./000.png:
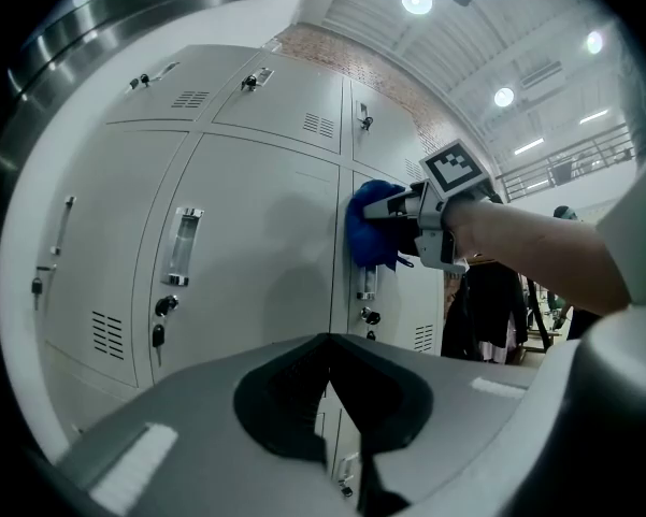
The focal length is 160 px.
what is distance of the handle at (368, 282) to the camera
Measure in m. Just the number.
0.28
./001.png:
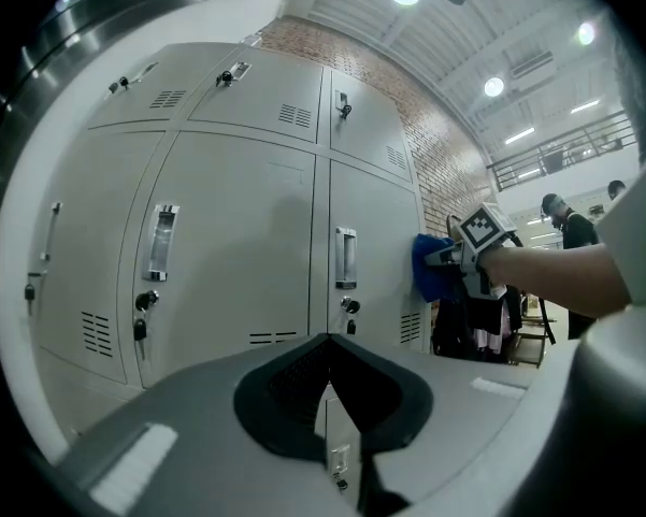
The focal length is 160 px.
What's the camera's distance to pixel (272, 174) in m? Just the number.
0.25
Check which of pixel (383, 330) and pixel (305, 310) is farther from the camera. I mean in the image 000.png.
pixel (383, 330)
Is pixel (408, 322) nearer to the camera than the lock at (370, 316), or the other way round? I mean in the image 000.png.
lock at (370, 316)
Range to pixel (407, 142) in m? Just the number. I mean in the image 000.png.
0.42
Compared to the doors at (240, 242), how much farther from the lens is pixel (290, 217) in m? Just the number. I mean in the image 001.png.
0.03
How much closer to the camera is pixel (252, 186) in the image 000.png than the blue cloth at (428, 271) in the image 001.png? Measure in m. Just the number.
0.09
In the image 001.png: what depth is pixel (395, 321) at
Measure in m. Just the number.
0.31
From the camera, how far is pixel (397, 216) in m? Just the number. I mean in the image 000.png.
0.21
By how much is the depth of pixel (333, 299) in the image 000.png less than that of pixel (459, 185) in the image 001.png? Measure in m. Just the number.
1.56
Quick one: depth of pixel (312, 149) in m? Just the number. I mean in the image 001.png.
0.29
